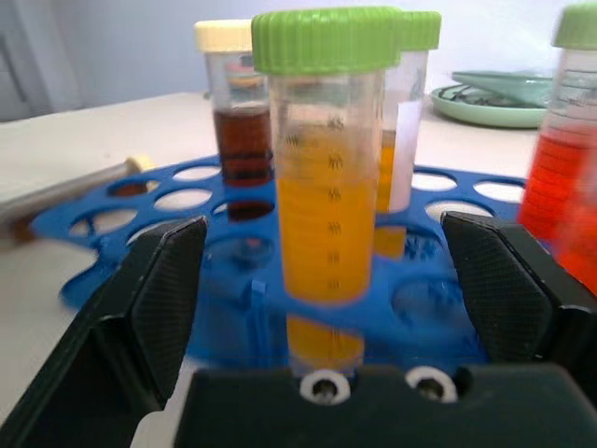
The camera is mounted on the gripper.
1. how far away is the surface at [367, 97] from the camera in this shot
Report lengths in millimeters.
The camera is 84 mm from the surface at [367, 97].
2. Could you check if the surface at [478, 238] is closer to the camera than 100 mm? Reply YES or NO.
YES
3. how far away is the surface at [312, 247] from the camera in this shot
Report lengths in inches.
It's 3.9 in away.
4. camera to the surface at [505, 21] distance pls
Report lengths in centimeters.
Roughly 53.7 cm from the viewpoint.
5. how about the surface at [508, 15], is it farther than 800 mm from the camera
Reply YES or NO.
NO
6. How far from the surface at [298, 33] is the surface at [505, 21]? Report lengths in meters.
About 0.611 m.
